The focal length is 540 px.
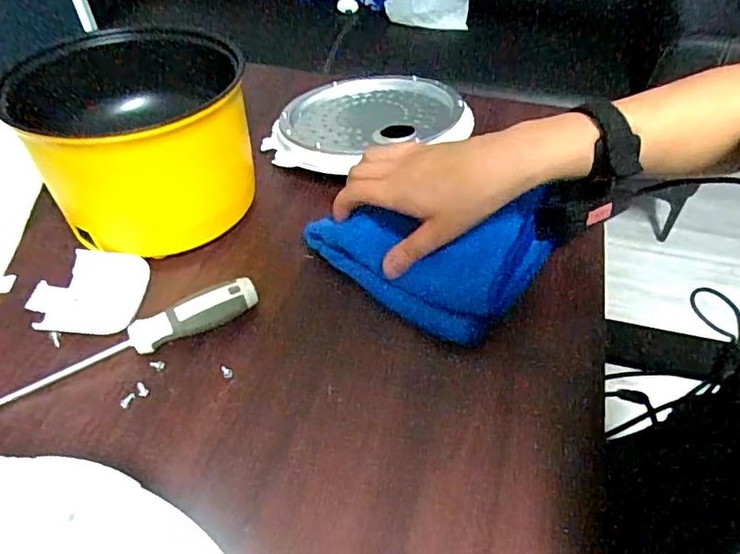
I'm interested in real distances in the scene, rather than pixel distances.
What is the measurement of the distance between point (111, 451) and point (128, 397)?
3.6cm

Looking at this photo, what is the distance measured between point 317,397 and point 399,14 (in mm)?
1679

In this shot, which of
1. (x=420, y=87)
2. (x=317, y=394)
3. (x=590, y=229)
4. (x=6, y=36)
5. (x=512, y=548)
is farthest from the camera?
(x=420, y=87)

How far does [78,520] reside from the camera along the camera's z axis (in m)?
0.271

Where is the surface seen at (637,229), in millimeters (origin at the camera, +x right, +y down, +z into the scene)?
(282, -51, 565)

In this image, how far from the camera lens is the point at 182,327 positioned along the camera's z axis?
1.258ft

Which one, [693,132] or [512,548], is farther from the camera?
[693,132]

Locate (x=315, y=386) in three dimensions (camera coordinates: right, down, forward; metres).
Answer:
(-0.037, 0.075, 0.374)

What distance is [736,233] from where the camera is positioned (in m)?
0.529

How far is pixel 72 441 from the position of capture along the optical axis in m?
0.341

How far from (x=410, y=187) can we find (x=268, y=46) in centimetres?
203.9

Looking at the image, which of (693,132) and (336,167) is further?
(336,167)

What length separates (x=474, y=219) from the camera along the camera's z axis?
0.391 m

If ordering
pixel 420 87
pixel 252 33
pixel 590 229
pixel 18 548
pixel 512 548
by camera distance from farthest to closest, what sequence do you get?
pixel 252 33 > pixel 420 87 > pixel 590 229 > pixel 512 548 > pixel 18 548

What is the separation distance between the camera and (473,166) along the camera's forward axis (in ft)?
1.243

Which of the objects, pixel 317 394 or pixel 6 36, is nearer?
pixel 317 394

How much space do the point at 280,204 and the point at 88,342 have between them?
21.0cm

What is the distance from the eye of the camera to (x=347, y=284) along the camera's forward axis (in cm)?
42.2

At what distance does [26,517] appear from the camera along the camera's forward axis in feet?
0.848

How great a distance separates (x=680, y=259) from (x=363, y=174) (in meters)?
0.376

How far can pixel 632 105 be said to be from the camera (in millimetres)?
385

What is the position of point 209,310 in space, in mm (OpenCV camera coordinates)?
(-113, 23, 385)

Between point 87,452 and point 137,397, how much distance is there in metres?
0.042
